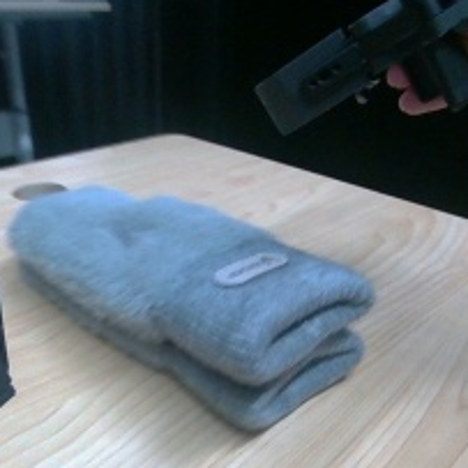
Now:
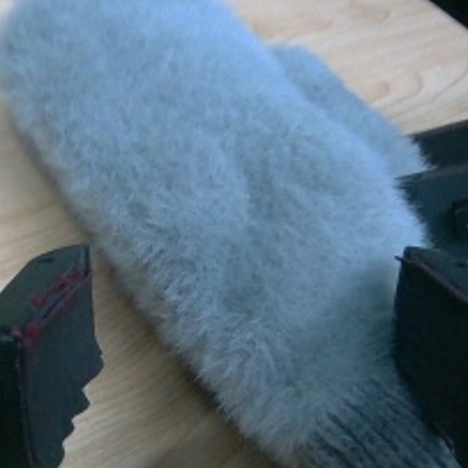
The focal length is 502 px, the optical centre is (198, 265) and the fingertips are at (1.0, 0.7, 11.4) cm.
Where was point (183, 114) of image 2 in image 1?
[88, 225]
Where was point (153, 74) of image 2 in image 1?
[74, 216]
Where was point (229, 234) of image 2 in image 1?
[114, 258]
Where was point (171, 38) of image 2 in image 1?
[82, 203]
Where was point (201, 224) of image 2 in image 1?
[102, 259]
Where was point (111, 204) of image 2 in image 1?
[63, 269]
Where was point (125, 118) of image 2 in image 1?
[65, 235]
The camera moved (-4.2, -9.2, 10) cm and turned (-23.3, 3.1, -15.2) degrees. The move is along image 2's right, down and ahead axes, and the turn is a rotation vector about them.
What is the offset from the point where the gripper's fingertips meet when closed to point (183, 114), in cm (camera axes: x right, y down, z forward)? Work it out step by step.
In image 1: (88, 225)
Lens distortion: small
With the camera's turn undone = (88, 225) rotated by (23.3, -3.1, 15.2) degrees = (88, -38)
Parallax in y = -38 - 114 = -152 px
Pixels from centre = -38 - 265 = -303 px
Depth = (focal length * move down - pixels from centre * move ahead) / parallax = (502 * (-9.2) - (-303) * 10) / (-152) = (-4618.4 - (-3030)) / (-152) = -1588.4 / (-152) = 10.5 cm
Right of the camera = (x - centre x) * depth / focal length = (183 - 198) * 10.5 / 502 = -0.3 cm
Down from the camera = (y - centre y) * depth / focal length = (114 - 265) * 10.5 / 502 = -3.2 cm
From the fingertips = (right, down, depth) - fingertips = (-0.3, -3.2, 10.5) - (1.0, 0.7, 11.4) = (-1.3, -3.9, -0.9) cm
Between the fingers? no
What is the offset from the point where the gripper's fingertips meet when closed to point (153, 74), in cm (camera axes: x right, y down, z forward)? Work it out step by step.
In image 1: (74, 216)
Lens distortion: small
With the camera's turn undone = (74, 216) rotated by (23.3, -3.1, 15.2) degrees = (74, -55)
Parallax in y = -55 - 74 = -129 px
Pixels from centre = -55 - 265 = -320 px
Depth = (focal length * move down - pixels from centre * move ahead) / parallax = (502 * (-9.2) - (-320) * 10) / (-129) = (-4618.4 - (-3200)) / (-129) = -1418.4 / (-129) = 11.0 cm
Right of the camera = (x - centre x) * depth / focal length = (153 - 198) * 11.0 / 502 = -1.0 cm
Down from the camera = (y - centre y) * depth / focal length = (74 - 265) * 11.0 / 502 = -4.2 cm
From the fingertips = (right, down, depth) - fingertips = (-1.0, -4.2, 11.0) - (1.0, 0.7, 11.4) = (-2.0, -4.9, -0.4) cm
Between the fingers? no
